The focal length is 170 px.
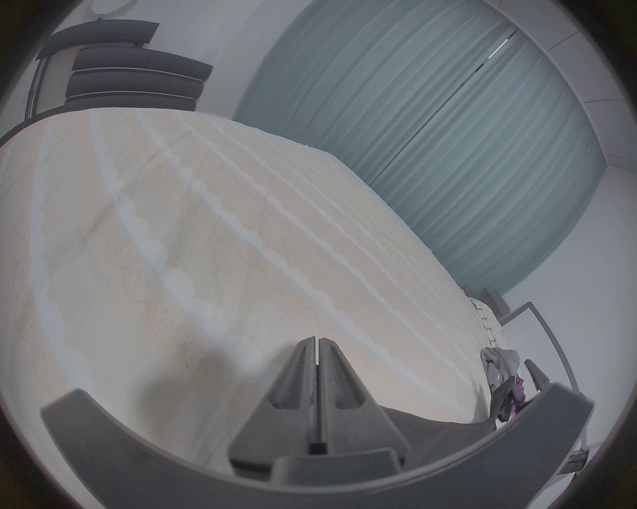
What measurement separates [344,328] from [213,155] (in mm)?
273

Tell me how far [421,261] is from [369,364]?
1.734ft

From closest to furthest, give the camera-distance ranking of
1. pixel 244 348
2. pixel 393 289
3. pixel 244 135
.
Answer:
pixel 244 348 → pixel 393 289 → pixel 244 135

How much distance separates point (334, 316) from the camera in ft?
0.500

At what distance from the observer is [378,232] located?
41.9 cm

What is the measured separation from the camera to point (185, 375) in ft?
0.204

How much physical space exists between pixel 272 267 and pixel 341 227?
6.91 inches

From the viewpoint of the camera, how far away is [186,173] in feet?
0.486

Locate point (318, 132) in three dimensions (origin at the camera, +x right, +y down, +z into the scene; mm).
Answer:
(13, -1035, 1264)

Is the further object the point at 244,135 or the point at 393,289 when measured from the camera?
the point at 244,135

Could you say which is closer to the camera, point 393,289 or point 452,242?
point 393,289

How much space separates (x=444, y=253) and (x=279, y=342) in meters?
1.619

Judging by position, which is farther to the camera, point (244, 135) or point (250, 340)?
point (244, 135)

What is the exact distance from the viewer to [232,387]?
7.3cm

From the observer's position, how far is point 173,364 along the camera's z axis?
61 millimetres

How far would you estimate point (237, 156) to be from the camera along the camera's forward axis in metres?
0.238

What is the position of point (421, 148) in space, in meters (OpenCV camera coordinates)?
(0.772, -0.794, 1.031)

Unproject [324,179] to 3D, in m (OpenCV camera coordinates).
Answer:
(0.021, -0.207, 0.449)

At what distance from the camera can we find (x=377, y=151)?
1.163 meters

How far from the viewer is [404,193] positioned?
1.214 m

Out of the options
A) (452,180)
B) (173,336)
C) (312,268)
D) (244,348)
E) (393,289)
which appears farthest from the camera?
(452,180)

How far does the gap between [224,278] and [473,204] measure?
1.631 metres

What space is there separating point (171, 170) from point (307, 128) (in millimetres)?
1532
